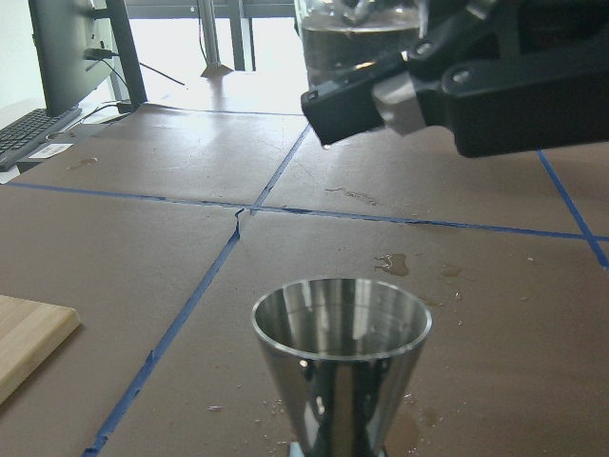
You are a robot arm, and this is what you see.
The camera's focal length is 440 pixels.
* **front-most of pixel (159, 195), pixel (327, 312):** pixel (327, 312)
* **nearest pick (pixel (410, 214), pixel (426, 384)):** pixel (426, 384)
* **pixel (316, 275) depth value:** 45.6 cm
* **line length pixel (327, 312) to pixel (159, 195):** 47.2 cm
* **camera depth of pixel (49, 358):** 36.6 cm
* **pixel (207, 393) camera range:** 33.3 cm
